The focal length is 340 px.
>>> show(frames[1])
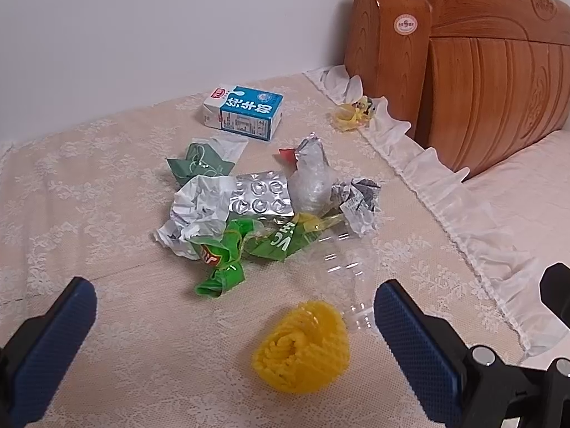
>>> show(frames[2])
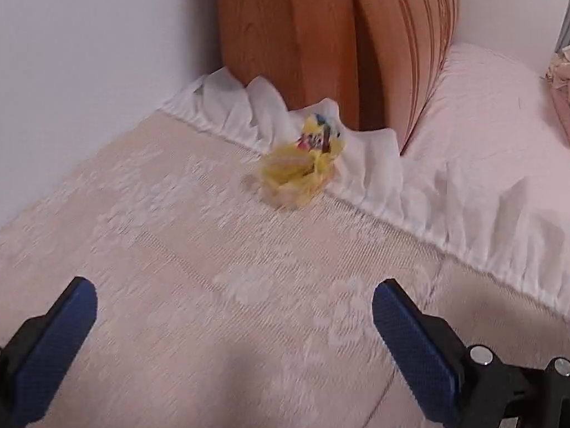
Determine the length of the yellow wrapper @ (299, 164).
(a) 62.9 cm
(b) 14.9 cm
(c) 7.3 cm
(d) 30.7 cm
(c)

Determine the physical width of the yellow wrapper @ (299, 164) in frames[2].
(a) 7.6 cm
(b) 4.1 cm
(b)

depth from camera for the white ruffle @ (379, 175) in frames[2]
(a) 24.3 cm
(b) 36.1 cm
(a)

